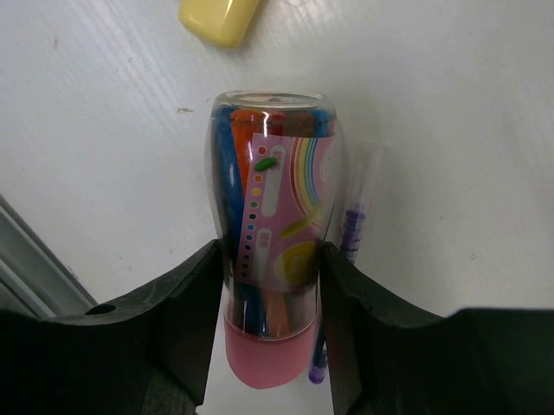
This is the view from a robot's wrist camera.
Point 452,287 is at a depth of 17 cm.
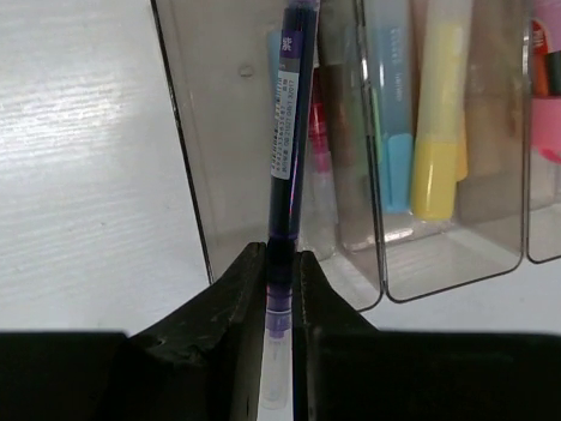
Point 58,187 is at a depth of 23 cm.
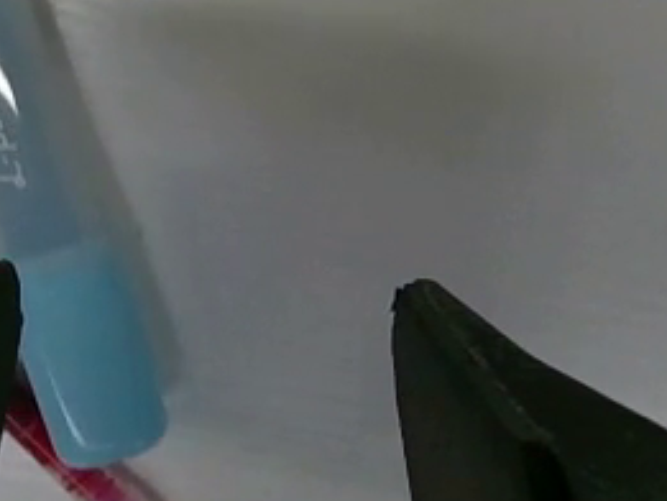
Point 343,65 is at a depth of 19 cm.
